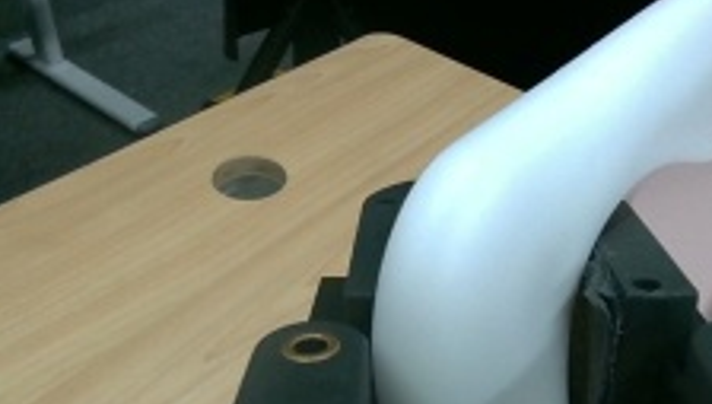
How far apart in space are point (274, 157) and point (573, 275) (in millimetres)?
434

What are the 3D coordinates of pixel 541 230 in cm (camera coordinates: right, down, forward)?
(2.3, 0.4, 8.3)

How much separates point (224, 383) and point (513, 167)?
301mm

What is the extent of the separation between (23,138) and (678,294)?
1.74 m

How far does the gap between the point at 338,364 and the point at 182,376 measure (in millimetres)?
304

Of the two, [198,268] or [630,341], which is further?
[198,268]

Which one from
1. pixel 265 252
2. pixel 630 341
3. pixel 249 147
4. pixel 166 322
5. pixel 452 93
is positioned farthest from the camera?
pixel 452 93

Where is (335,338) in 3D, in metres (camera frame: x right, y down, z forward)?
(-0.002, 0.016, 0.078)

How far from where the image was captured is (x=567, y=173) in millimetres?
86

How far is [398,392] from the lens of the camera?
80mm

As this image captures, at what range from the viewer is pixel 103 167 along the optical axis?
0.49 m

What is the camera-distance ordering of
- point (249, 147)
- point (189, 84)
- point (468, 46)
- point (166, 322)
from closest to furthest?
point (166, 322), point (249, 147), point (468, 46), point (189, 84)

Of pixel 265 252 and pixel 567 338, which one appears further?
pixel 265 252

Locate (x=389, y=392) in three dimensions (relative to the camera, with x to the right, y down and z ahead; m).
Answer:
(0.004, 0.023, 0.081)

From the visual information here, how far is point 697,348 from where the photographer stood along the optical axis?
70 mm

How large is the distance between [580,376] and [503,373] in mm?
13

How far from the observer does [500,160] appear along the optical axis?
83 mm

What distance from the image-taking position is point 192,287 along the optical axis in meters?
0.41

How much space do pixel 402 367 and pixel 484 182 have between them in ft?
0.08

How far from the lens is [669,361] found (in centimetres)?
7.6

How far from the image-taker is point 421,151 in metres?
0.53

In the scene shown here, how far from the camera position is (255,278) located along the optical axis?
41.4 centimetres

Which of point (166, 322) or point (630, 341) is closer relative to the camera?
point (630, 341)
